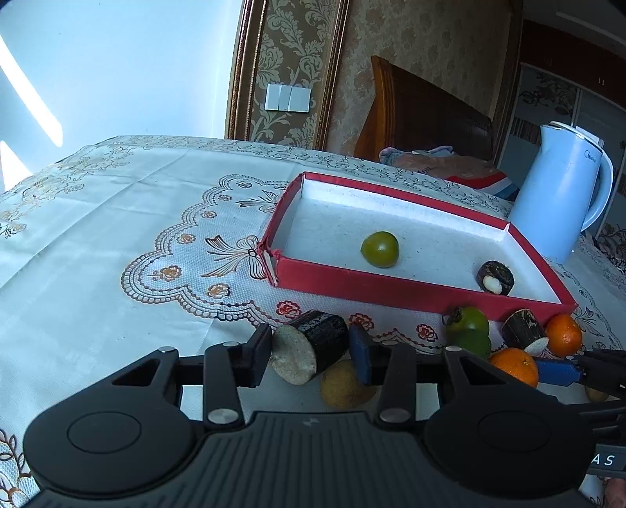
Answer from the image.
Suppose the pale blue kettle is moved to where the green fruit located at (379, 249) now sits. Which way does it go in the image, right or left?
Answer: Left.
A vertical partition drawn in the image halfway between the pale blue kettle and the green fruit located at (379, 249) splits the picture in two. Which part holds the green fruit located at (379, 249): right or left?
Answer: Left.
